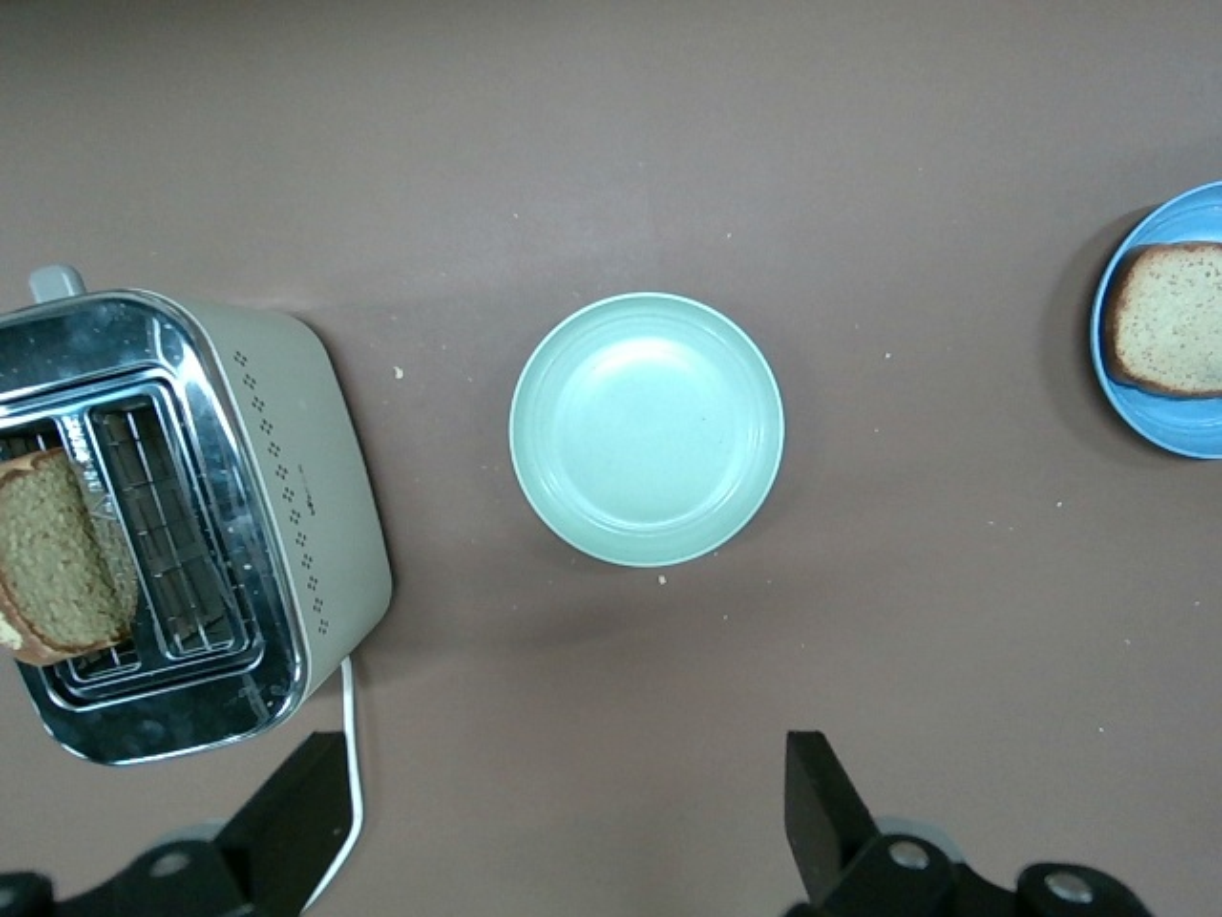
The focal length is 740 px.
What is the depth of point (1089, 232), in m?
0.540
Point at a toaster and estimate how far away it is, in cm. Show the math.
Pixel: (197, 415)
Edge pixels: (177, 300), (214, 745)
Span in pixels = sqrt((214 - 177)^2 + (745 - 300)^2) = 447 px
Physical span ≈ 23.7 cm
Depth = focal length * physical span / span in pixels = 740 * 23.7 / 447 = 39.2 cm
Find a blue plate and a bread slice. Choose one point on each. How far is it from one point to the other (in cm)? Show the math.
Blue plate: pixel (646, 419), depth ≈ 55.0 cm
Bread slice: pixel (1165, 310), depth ≈ 52.1 cm
Difference in the image plane ≈ 37.6 cm
Depth difference = 55.0 - 52.1 = 2.9 cm
Distance = sqrt(difference in the image plane^2 + depth difference^2) = sqrt(37.6^2 + 2.9^2) = 37.7 cm
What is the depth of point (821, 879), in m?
0.119
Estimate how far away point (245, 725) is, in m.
0.395
